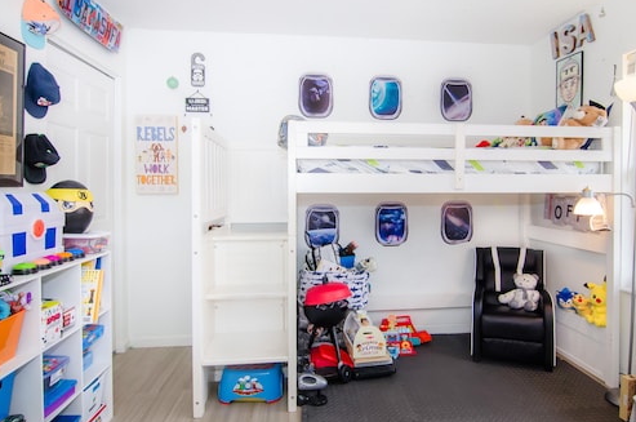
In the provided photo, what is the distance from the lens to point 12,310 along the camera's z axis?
1542 millimetres

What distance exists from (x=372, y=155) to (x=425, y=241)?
1.41 meters

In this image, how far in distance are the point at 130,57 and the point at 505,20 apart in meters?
2.94

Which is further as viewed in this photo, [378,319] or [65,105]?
[378,319]

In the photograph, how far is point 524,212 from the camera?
124 inches

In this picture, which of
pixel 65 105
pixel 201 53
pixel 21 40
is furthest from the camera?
pixel 201 53

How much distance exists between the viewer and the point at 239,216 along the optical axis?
3.07 meters

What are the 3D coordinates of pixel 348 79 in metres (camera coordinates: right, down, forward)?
(0.27, -1.13, 3.07)

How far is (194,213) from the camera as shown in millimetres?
2096

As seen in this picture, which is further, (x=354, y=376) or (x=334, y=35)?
(x=334, y=35)

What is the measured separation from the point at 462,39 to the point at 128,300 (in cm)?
353

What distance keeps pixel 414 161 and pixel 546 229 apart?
155 cm

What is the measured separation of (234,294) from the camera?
224cm

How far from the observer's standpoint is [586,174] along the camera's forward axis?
213cm

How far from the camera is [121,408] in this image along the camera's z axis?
232 cm

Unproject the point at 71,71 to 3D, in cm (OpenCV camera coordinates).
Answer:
(-158, -90, 247)

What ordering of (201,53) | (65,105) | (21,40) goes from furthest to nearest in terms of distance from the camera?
(201,53) > (65,105) > (21,40)

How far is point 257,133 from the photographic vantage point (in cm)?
307

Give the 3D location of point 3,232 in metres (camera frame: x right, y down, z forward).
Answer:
(-1.21, 0.08, 1.54)

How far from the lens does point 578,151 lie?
2.09 metres

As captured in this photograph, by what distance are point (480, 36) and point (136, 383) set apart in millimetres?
3691

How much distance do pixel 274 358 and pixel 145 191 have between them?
173cm

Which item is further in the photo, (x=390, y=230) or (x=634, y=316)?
(x=390, y=230)
